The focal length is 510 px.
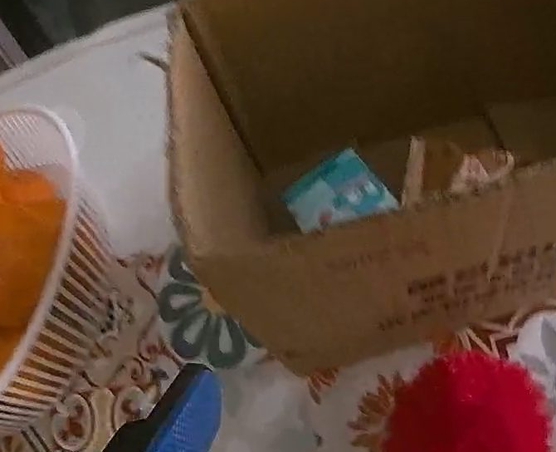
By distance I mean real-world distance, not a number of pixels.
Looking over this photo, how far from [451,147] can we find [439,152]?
0.033 ft

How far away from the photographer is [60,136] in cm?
33.4

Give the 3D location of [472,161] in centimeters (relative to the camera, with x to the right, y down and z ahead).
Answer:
(10.6, -3.6, 26.6)

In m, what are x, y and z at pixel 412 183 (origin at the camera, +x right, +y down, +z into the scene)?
(0.078, -0.025, 0.292)

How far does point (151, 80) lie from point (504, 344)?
1.210 ft

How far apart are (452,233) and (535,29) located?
182 millimetres

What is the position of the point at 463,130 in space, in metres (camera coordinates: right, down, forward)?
(0.121, -0.064, 0.318)

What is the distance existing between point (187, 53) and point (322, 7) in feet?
0.233

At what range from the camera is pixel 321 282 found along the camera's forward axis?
17.0cm

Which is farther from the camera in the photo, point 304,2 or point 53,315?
point 53,315

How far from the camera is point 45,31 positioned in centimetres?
150.0

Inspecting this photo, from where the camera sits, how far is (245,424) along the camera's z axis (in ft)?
0.904

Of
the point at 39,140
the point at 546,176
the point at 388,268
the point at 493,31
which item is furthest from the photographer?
the point at 39,140

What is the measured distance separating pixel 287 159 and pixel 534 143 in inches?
6.39

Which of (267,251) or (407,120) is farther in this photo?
(407,120)

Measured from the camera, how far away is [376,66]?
275mm

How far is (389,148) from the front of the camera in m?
0.327

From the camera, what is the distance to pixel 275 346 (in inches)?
8.76

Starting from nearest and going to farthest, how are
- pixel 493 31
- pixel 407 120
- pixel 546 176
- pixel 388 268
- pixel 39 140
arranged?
1. pixel 546 176
2. pixel 388 268
3. pixel 493 31
4. pixel 407 120
5. pixel 39 140

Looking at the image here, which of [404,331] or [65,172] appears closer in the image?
[404,331]

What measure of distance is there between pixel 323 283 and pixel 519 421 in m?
0.099

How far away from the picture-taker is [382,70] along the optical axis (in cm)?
27.8

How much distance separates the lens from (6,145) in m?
0.390
